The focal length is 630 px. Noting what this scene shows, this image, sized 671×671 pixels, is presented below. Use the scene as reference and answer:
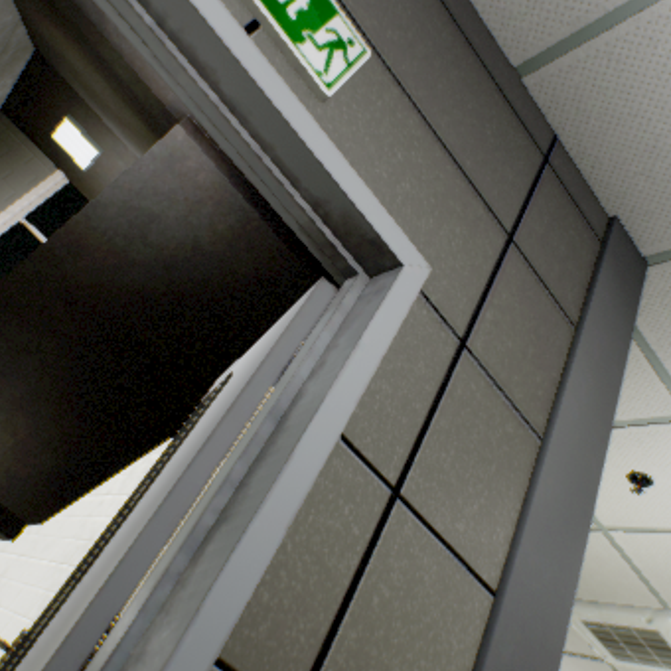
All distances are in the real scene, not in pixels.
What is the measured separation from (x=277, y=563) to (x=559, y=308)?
1.39 meters

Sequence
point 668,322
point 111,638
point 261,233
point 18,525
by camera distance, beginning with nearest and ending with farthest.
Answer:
point 111,638, point 668,322, point 261,233, point 18,525

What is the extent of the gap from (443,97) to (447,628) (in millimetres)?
1533

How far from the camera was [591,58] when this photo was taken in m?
2.20

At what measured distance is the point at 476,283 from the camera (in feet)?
6.25

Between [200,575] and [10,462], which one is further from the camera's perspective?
[10,462]

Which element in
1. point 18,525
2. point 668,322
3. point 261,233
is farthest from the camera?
point 18,525

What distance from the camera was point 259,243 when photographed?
3.67 metres

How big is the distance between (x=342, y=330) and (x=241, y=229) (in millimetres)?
2178

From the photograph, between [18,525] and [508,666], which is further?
[18,525]

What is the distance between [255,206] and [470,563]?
8.13ft

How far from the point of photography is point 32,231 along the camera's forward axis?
24.1ft

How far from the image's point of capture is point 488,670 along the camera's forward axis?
1.57 meters

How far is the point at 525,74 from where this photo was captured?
2.36m

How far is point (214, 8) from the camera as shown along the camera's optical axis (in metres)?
1.41

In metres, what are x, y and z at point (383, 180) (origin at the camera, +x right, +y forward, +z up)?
(0.14, 1.72, 0.43)

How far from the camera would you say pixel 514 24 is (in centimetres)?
223

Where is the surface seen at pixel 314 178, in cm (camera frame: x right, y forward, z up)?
(-5, 158, 40)

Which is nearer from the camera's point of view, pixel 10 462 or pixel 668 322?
pixel 668 322

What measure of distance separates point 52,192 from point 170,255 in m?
4.69

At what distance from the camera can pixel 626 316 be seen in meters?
2.46

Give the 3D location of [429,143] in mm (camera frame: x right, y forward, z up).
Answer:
(290, 1893, 595)

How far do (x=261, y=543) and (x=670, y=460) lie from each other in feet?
10.1
